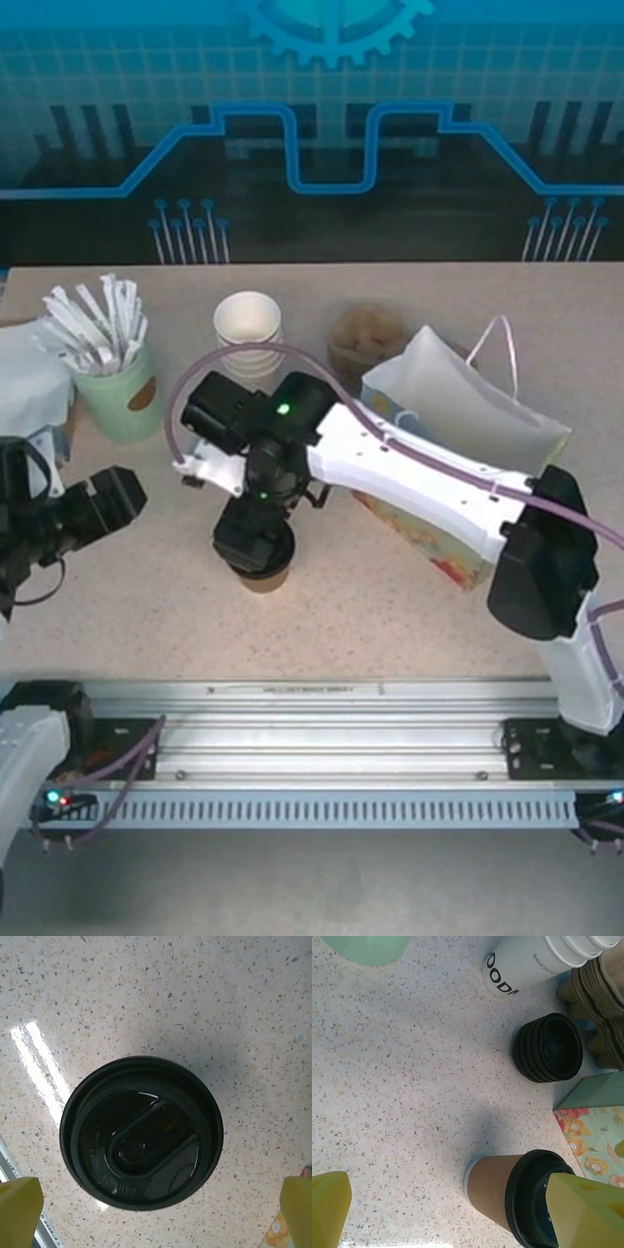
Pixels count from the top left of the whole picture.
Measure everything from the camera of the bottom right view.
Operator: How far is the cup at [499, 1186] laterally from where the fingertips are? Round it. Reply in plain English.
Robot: I'd say 5 cm right.
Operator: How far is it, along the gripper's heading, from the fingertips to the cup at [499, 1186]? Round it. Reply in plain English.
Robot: 10 cm forward.
